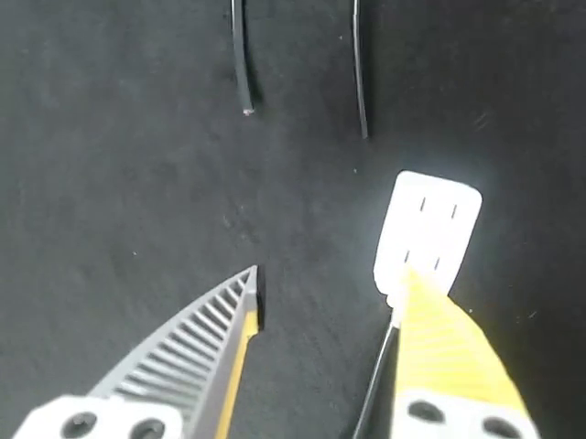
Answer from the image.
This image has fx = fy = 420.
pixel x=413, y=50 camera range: 17 cm
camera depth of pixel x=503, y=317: 18 cm
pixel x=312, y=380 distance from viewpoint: 20 cm
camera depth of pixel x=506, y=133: 17 cm
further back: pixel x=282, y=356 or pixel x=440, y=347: Pixel x=282, y=356
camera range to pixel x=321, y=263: 19 cm
